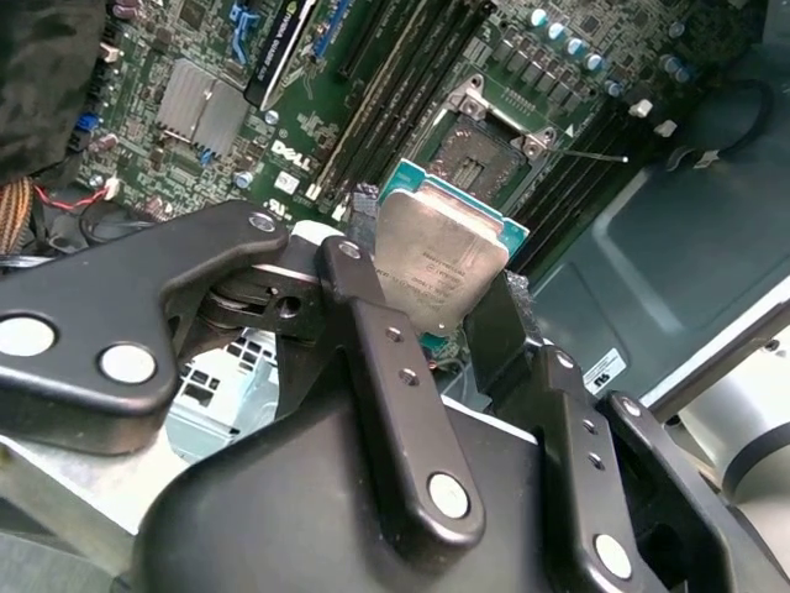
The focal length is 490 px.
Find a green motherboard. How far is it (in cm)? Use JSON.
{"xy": [478, 92], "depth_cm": 28.7}
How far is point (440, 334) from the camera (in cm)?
16.0
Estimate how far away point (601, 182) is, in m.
0.314
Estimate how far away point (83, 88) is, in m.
0.261
